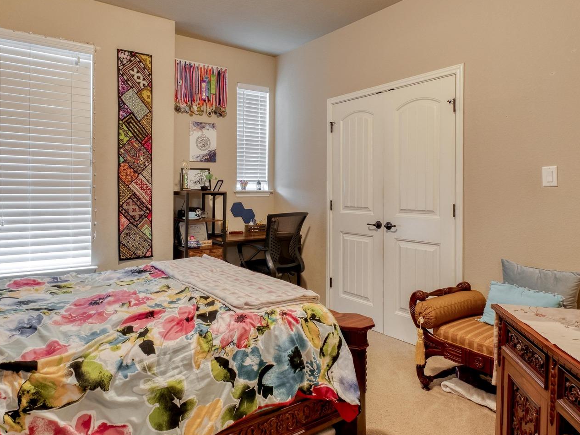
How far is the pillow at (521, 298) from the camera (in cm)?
226.1
